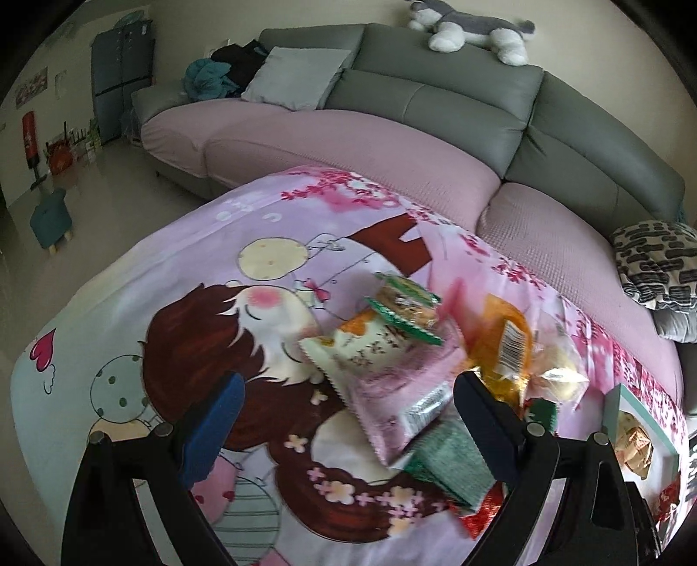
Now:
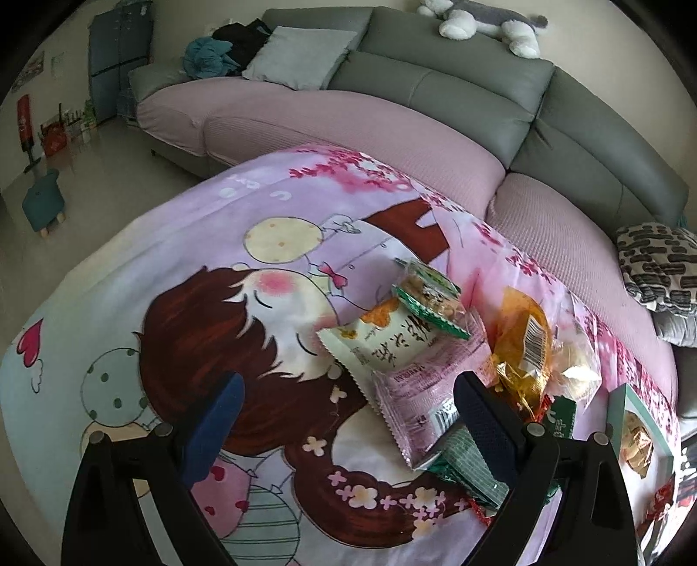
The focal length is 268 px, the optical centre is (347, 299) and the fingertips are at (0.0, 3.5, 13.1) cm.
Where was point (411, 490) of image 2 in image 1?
[387, 488]
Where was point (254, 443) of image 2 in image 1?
[241, 438]
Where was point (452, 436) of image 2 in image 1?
[424, 436]
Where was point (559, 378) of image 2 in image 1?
[539, 380]
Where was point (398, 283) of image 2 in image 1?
[372, 295]
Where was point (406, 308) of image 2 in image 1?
[382, 318]
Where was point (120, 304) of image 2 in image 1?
[126, 316]
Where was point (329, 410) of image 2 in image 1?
[310, 411]
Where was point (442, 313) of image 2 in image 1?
[415, 321]
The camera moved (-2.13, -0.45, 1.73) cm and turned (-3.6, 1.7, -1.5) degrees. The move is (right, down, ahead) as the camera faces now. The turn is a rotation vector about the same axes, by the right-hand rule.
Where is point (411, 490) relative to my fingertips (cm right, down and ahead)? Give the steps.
In image 1: (387, 488)
Lens distortion: too large to triangulate
Depth by eye ≈ 13.5 cm
Right of the camera ≈ 4.1 cm
Down from the camera ≈ 12.1 cm
Offset = (right, down, depth) - fingertips = (4.1, 12.1, 13.5) - (0.0, 3.5, 13.1) = (4.1, 8.6, 0.4) cm
Would the fingertips close on that exact spot? no
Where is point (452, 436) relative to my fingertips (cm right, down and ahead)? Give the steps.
In image 1: (424, 436)
Lens distortion: too large to triangulate
Depth by eye ≈ 13.9 cm
Right of the camera ≈ 6.4 cm
Down from the camera ≈ 8.3 cm
Offset = (right, down, depth) - fingertips = (6.4, 8.3, 13.9) - (0.0, 3.5, 13.1) = (6.4, 4.8, 0.8) cm
Would the fingertips close on that exact spot? no
